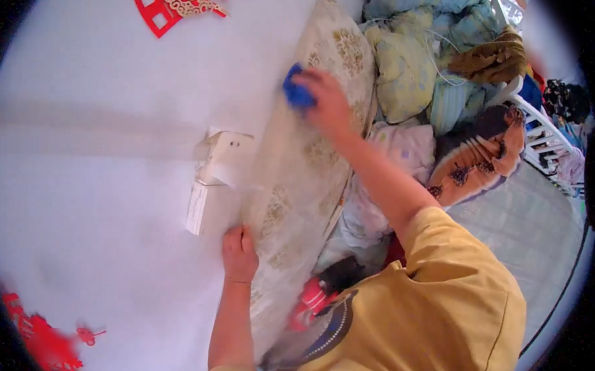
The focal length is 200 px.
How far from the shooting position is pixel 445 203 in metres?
0.539

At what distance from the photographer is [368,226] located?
847mm

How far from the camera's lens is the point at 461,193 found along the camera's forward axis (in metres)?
0.508

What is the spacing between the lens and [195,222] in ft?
0.973

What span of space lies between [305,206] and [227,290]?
0.299 meters

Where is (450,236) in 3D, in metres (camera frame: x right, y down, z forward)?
(0.206, 0.070, 0.210)

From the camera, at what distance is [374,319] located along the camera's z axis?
0.660 ft

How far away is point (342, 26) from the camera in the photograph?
0.391m

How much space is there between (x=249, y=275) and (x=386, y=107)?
0.730 metres

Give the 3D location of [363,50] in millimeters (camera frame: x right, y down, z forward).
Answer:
(206, -406, 496)

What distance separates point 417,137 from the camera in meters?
0.681

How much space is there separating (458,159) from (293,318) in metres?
0.981

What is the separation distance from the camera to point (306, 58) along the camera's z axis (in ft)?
1.219

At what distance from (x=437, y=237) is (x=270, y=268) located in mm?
451

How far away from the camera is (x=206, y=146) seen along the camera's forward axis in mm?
270

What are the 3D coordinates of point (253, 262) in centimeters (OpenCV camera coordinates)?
(-9.9, 17.6, 43.5)
